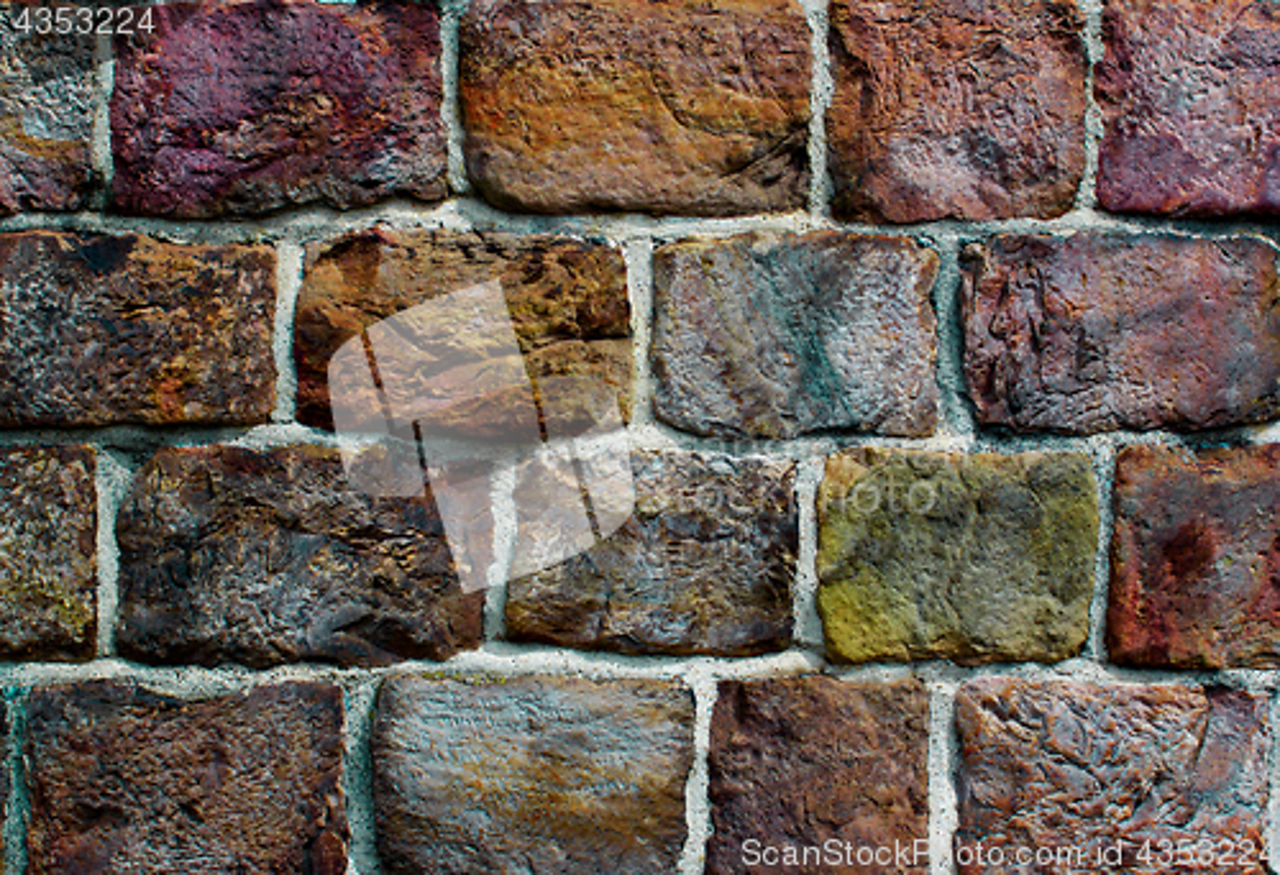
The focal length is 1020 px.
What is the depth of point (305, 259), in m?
0.98
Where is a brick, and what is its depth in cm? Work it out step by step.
Location: (282, 564)
Opposite edges: (119, 541), (482, 594)
Size in pixels = √((482 − 119)² + (594 − 541)²) = 367 px
True size ≈ 35.0 cm
Depth = focal length × true size ÷ size in pixels = 1020 × 35.0 ÷ 367 = 97.3 cm
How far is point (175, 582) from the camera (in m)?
0.97
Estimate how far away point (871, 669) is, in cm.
100.1
